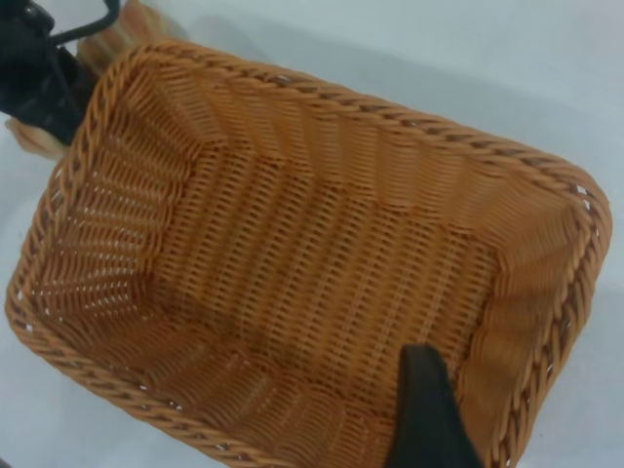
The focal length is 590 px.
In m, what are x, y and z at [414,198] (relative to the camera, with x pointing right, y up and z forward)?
(0.067, 0.025, 0.366)

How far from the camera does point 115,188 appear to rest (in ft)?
1.232

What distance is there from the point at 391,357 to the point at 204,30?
27.1 centimetres

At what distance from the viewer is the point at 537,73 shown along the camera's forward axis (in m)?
0.376

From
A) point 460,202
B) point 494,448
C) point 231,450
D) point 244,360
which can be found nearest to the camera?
point 494,448

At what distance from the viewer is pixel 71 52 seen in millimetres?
450

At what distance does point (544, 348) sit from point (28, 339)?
275 millimetres

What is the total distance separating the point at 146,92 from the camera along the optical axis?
363 millimetres

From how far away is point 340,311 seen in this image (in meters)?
0.381

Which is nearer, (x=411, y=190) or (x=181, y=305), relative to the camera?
(x=411, y=190)

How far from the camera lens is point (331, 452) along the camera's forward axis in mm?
327

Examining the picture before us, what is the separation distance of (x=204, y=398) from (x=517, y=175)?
0.683ft

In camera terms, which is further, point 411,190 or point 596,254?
point 411,190

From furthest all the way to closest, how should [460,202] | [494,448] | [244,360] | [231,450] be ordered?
[244,360] → [460,202] → [231,450] → [494,448]

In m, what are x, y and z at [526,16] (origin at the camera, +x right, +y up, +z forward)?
(0.141, 0.143, 0.383)

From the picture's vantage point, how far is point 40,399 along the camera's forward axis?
1.426 ft

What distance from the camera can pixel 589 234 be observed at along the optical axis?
0.278m

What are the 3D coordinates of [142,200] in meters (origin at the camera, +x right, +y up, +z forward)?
(-0.110, 0.026, 0.399)

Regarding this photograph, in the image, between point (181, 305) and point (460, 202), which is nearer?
point (460, 202)

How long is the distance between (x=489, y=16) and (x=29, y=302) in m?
0.336

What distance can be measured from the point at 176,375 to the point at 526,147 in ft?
0.758

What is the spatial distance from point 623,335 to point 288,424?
0.653 feet

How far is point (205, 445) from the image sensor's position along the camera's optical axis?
0.313 m
